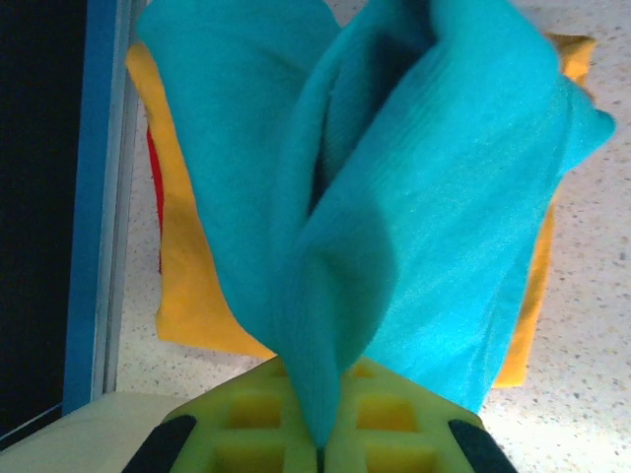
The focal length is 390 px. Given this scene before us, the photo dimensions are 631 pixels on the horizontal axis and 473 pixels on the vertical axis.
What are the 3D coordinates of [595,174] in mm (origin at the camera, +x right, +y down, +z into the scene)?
(196, -43, 266)

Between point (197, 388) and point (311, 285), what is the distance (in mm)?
314

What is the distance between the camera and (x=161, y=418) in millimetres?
305

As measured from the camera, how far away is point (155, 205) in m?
0.338

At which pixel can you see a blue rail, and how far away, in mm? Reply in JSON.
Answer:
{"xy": [99, 197], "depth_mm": 356}

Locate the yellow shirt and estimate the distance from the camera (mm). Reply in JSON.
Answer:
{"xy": [187, 286], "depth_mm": 260}

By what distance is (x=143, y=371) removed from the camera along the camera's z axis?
0.351m

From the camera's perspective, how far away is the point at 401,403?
0.069 metres

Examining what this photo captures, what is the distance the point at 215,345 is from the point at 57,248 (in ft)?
0.660

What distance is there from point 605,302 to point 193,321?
0.289m

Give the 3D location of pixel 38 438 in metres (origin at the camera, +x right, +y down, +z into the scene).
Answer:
(-0.197, 0.144, 0.271)

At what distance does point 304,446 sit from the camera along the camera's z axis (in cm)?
5.6

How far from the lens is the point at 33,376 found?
13.48 inches

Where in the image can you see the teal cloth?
(414, 197)

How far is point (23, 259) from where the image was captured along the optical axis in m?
0.320

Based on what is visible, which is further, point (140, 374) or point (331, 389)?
point (140, 374)

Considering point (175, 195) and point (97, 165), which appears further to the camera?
point (97, 165)

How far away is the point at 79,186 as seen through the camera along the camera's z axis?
0.362 metres

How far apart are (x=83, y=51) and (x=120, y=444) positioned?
0.339 metres

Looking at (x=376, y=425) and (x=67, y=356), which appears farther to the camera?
(x=67, y=356)
